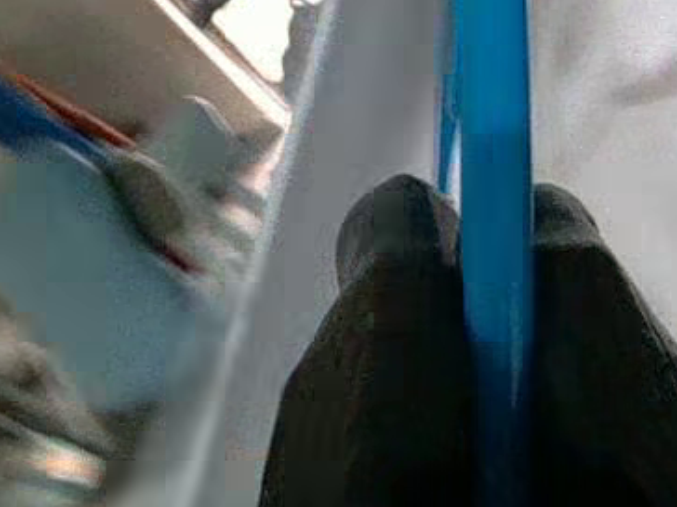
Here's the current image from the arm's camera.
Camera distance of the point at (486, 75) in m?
about 0.069 meters
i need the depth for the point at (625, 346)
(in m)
about 0.062 meters
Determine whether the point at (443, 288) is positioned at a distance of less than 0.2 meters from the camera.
yep
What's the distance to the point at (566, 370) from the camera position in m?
about 0.062 meters
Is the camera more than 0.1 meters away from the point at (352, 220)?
nope
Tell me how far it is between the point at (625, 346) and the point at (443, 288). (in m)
about 0.016 meters
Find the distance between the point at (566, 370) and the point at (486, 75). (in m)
about 0.028 meters
